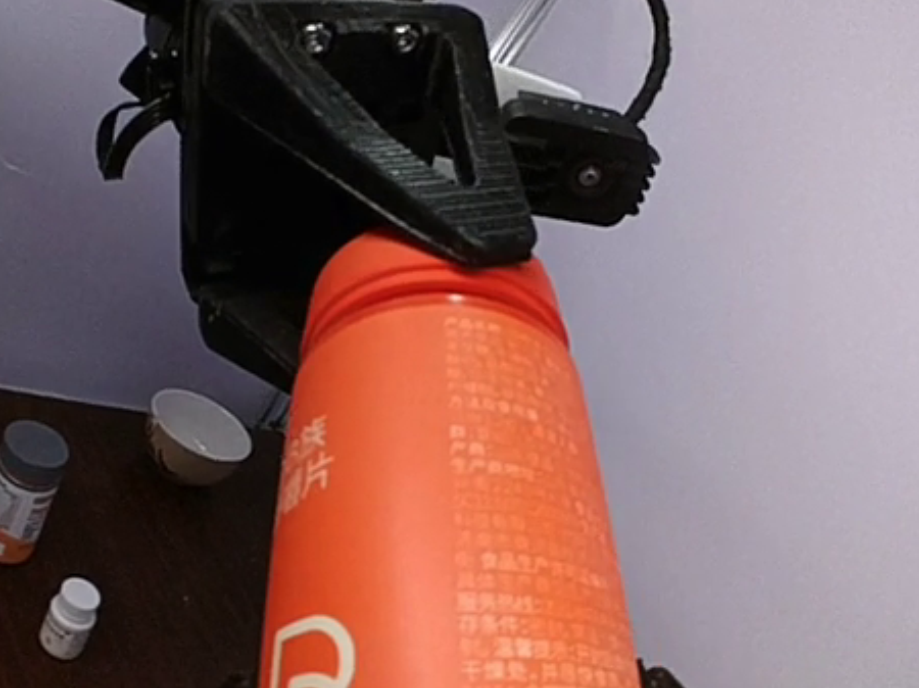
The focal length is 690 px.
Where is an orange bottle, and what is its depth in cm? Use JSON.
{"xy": [450, 672], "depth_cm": 6.6}
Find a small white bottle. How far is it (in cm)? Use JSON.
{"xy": [72, 611], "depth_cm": 39.4}
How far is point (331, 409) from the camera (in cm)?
9.9
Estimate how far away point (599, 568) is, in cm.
8.4
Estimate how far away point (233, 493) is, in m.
0.735
